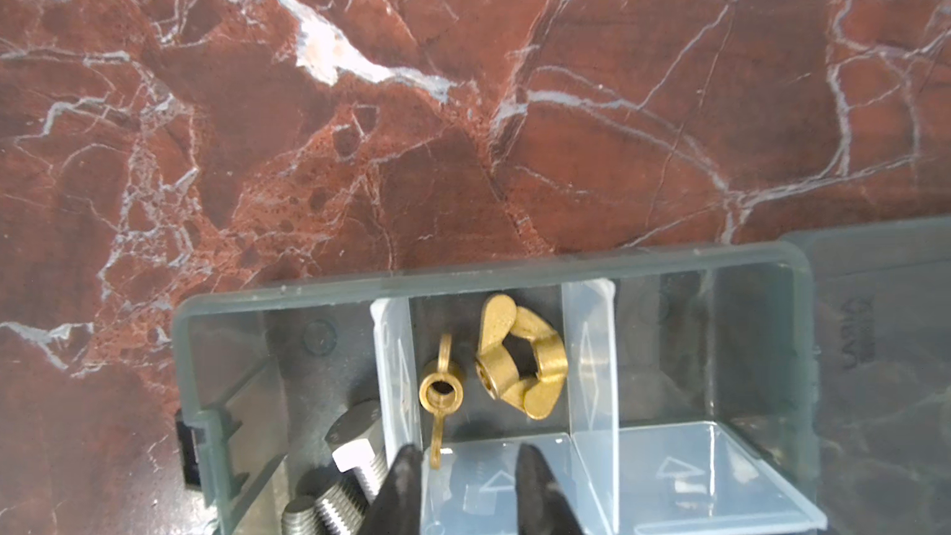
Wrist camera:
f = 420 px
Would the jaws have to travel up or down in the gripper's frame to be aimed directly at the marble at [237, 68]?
up
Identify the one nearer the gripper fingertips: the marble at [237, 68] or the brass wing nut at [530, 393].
the brass wing nut
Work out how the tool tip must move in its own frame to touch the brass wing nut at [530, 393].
right 0.024 m, down 0.043 m, forward 0.058 m
